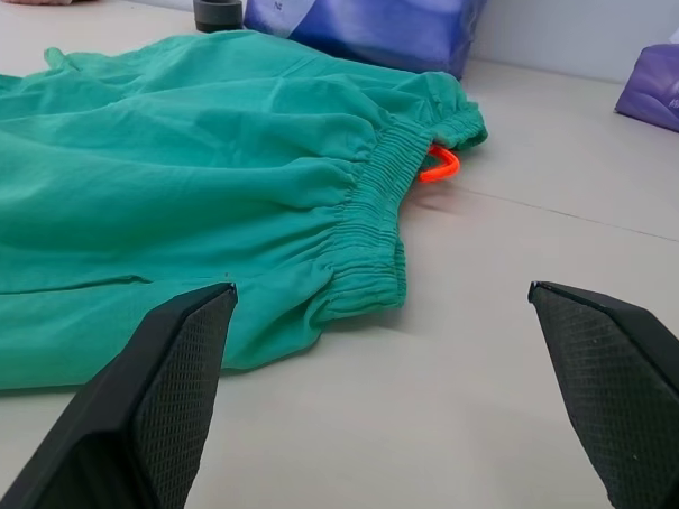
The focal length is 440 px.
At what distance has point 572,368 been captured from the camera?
0.280 feet

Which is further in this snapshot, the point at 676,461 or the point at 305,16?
the point at 305,16

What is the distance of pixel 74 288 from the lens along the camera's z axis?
0.553 feet

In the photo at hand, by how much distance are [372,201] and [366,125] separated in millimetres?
58

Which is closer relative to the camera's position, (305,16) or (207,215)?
(207,215)

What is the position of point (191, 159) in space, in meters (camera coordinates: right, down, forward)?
(-0.076, -0.049, 0.226)

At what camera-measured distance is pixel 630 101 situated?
447mm

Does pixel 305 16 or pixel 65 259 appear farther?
pixel 305 16

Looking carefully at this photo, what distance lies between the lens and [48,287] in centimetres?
16.9

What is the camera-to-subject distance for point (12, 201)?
6.80 inches

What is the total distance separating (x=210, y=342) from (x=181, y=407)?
0.017m

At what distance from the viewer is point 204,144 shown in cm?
22.8

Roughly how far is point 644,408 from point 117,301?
158 mm

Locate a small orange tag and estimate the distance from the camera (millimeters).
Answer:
(438,162), 276 millimeters

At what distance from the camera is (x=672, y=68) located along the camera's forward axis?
407mm

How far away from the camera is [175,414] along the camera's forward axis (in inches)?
2.67

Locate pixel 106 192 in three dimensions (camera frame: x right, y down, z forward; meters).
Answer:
(-0.095, -0.025, 0.179)

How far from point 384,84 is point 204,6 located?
1.227 feet
